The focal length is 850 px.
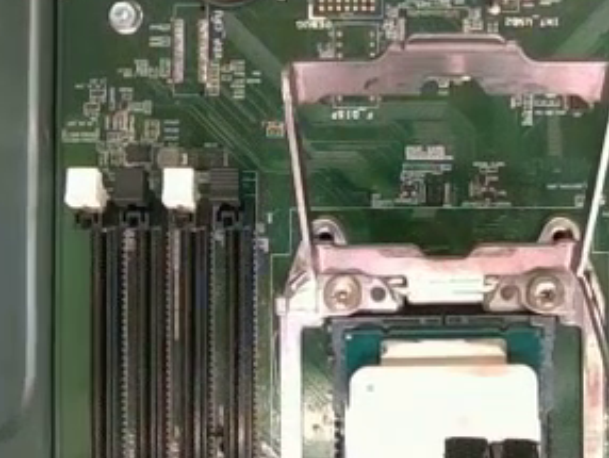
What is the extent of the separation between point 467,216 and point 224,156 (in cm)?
5.8

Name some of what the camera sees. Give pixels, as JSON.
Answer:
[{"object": "cpu cover", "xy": [448, 79]}]

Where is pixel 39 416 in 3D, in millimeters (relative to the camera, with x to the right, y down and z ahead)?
(-59, 42, 208)

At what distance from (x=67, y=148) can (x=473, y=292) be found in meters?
0.10

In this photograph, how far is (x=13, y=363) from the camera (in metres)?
0.20

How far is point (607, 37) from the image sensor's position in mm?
189

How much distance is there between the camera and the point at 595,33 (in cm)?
19.0

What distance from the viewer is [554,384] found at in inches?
7.65

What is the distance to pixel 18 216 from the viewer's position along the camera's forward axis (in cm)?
19.7

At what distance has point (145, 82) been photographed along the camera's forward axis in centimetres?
20.4

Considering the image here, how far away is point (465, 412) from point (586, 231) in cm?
4.9

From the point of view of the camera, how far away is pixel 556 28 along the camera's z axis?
0.626 feet

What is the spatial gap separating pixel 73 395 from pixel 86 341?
0.01m

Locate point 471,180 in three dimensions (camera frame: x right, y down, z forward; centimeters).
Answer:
(3.9, -1.1, 19.6)

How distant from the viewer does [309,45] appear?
0.20m
